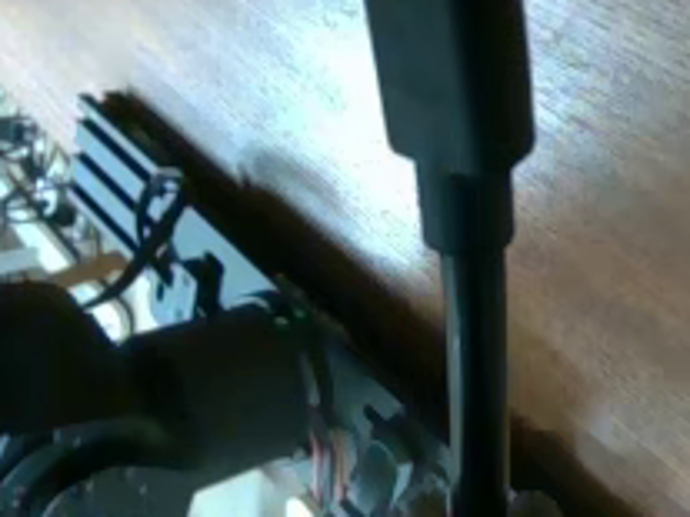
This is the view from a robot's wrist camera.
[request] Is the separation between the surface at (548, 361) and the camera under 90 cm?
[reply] yes
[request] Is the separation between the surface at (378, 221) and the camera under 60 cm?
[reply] yes
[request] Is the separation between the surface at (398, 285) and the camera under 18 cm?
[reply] no
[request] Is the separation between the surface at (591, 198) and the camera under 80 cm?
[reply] yes
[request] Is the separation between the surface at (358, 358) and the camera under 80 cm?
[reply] yes
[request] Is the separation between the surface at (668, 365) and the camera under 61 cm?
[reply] yes
